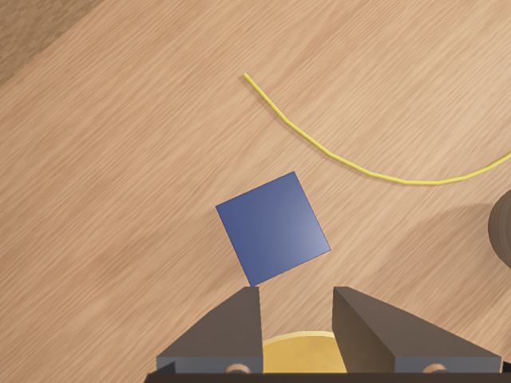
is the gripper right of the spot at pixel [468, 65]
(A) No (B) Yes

(A) No

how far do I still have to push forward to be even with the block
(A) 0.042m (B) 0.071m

(B) 0.071m

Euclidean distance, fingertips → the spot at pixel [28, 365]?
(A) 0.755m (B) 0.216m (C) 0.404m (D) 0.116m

(B) 0.216m

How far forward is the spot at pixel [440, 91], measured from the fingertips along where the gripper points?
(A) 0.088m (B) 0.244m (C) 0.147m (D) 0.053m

(C) 0.147m

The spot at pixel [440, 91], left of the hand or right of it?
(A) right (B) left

(A) right

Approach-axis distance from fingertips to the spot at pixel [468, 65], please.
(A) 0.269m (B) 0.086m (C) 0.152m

(C) 0.152m

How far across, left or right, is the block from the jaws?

Left: 0.003m.

